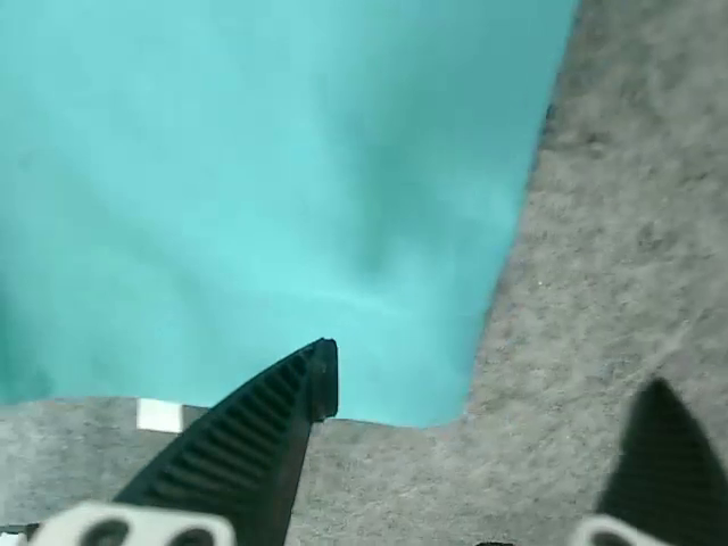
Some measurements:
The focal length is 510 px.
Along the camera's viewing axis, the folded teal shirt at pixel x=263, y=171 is fifteen centimetres out.
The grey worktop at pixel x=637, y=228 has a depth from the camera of seventeen centimetres.
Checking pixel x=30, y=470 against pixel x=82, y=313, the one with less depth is pixel x=82, y=313.
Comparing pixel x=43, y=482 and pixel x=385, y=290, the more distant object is pixel x=43, y=482.
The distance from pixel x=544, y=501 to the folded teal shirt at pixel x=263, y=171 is twenty centimetres.
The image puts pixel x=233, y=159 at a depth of fifteen centimetres.
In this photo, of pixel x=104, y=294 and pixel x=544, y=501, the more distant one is pixel x=544, y=501.
